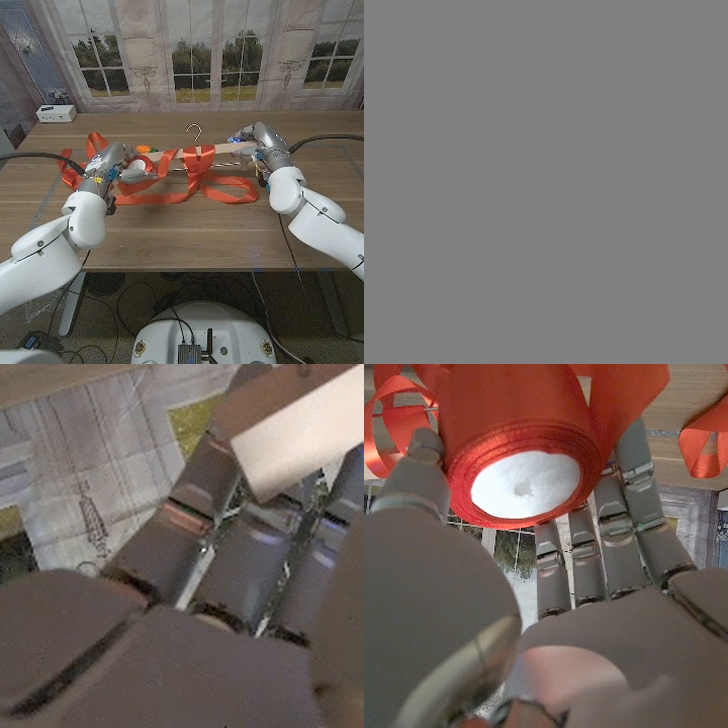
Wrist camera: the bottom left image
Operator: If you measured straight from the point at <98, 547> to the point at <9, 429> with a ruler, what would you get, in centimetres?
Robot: 15.3 cm
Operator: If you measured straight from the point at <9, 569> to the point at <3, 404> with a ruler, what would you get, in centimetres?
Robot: 17.0 cm
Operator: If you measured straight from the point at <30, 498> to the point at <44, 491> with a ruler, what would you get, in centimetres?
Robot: 1.7 cm
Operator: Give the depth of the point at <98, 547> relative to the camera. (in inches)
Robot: 23.5 in
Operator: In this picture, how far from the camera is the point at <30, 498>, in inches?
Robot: 24.0 in
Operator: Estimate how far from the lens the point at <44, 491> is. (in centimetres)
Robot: 60.4 cm
